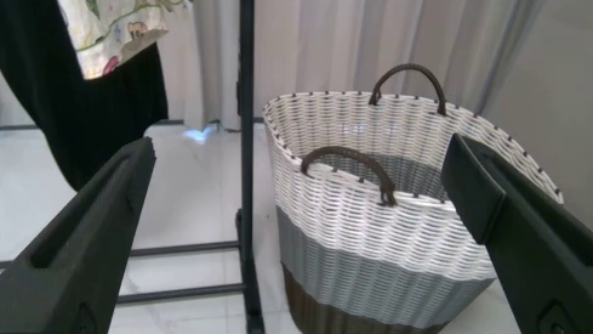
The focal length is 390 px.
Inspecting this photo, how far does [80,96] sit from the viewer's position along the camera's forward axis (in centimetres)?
62.1

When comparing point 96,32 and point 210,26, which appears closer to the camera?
point 96,32

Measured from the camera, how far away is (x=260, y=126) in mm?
1568

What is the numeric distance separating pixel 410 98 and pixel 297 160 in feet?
1.095

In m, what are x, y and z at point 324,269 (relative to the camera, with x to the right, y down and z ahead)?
(0.047, 0.178, 0.695)

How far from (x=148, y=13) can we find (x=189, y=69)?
810 mm

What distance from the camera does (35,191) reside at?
115.2 centimetres

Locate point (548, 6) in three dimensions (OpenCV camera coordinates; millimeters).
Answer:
(779, -497, 1242)

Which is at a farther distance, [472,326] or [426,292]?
[472,326]

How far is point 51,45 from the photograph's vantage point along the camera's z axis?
1.764 ft

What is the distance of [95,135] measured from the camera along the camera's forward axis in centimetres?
68.0

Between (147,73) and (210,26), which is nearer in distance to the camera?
(147,73)

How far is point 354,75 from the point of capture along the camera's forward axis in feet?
5.188

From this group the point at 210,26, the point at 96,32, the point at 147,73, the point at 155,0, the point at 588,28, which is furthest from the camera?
the point at 210,26

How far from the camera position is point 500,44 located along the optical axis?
63.11 inches

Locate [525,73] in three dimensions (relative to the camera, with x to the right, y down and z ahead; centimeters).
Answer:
(75.0, -30.8, 132.1)

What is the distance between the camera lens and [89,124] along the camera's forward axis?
65.9 cm

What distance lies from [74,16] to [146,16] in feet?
0.557

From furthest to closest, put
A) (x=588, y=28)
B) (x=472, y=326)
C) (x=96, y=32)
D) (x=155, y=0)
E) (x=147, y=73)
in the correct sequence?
(x=588, y=28) → (x=472, y=326) → (x=147, y=73) → (x=155, y=0) → (x=96, y=32)

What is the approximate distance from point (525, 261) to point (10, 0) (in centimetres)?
60.9

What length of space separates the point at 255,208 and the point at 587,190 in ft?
3.027

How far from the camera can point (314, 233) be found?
66.2cm

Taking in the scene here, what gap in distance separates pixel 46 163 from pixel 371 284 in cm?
115.5
